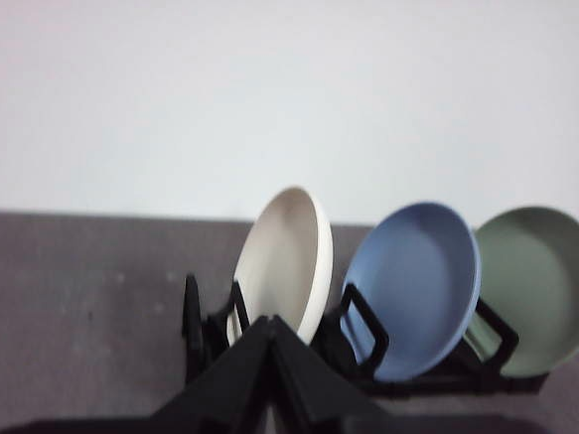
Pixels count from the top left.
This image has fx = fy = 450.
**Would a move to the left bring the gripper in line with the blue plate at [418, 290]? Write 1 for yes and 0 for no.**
0

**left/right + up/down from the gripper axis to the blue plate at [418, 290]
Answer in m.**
Right by 0.161 meters / down by 0.152 meters

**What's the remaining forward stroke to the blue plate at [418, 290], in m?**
Approx. 0.333 meters

